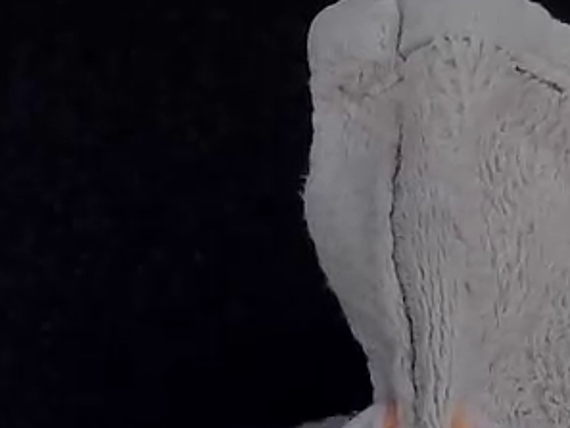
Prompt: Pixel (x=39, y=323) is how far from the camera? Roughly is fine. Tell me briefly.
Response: Roughly 186mm.

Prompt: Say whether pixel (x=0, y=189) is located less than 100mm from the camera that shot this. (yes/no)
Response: no

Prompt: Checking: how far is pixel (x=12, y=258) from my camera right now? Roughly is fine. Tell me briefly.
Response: 190mm from the camera.

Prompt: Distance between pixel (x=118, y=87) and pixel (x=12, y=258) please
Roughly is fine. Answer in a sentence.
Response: The distance is about 40mm.

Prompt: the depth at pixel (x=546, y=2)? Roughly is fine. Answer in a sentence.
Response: The depth is 226mm.

